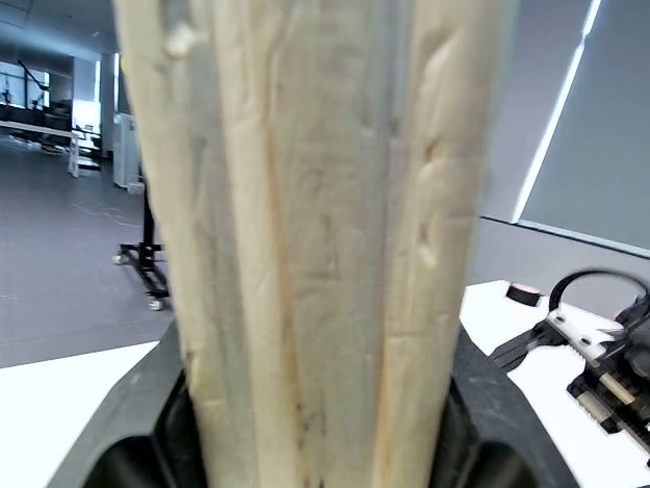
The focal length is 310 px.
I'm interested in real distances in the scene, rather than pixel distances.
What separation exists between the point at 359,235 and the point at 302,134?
0.060ft

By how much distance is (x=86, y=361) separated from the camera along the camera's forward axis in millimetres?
384

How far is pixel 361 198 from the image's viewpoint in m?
0.05

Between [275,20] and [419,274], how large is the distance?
4.4 cm

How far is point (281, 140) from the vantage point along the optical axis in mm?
49

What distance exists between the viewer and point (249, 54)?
47mm

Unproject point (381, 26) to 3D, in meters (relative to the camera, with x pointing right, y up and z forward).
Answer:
(0.008, 0.030, 0.047)

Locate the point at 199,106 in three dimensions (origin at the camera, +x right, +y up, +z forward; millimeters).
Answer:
(-19, 20, 49)

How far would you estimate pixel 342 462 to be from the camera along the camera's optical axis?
0.204 feet

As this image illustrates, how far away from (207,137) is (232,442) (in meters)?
0.06

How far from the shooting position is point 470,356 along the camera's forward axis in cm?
6.7

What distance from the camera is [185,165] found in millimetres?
52

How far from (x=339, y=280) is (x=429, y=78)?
0.03m

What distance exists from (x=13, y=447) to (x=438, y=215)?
1.331 feet

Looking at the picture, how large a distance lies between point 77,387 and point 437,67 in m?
0.46

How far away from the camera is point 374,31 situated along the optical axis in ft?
0.15

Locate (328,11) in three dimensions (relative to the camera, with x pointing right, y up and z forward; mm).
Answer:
(0, 32, 46)

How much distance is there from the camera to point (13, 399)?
1.009 feet
